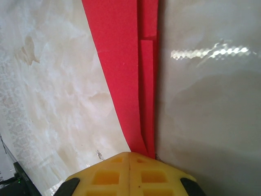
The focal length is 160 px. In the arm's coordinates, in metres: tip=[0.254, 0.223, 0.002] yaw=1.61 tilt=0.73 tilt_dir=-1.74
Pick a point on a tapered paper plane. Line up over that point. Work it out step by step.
Tapered paper plane: at (120, 61)
Spot straight below the gripper: (131, 160)
Offset right in the image ~ 0.001 m
Offset up in the image ~ 0.057 m
Image right, in the arm's axes = (cos(yaw), sin(yaw)) = (cos(1.61), sin(1.61)) = (-0.039, 0.999)
Image up, in the arm's axes = (-sin(yaw), cos(yaw)) = (-0.999, -0.039)
Move = offset right * image right + offset up * image up = 0.001 * (-0.039, 0.999) + 0.057 * (-0.999, -0.039) = (-0.057, -0.001) m
New position = tip + move = (0.254, 0.223) + (-0.057, -0.001) = (0.197, 0.222) m
Length of the move = sqrt((-0.057)**2 + (-0.001)**2) = 0.057 m
Lined up before moving (within 0.02 m)? 0.057 >= 0.02, so no
